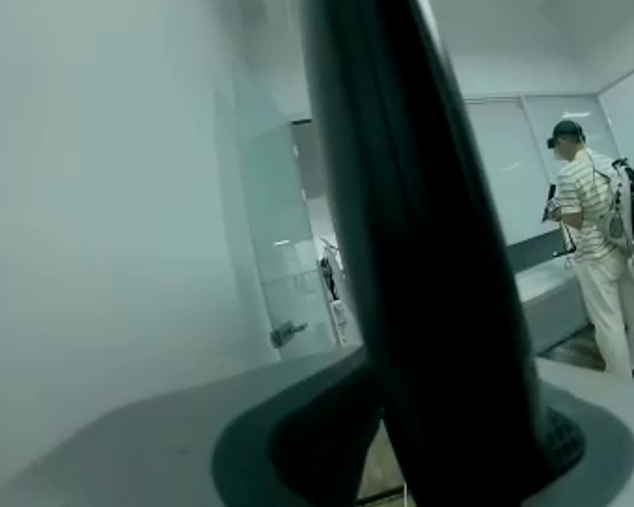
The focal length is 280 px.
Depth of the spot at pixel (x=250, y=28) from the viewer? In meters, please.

1.99 metres

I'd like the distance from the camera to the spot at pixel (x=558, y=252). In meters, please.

1.75 metres

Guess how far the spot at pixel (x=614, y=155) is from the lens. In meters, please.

1.65 metres

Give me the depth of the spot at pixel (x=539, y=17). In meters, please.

1.66 metres

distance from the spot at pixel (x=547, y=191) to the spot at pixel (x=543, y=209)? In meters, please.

0.18 metres

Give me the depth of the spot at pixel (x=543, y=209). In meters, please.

1.78 metres

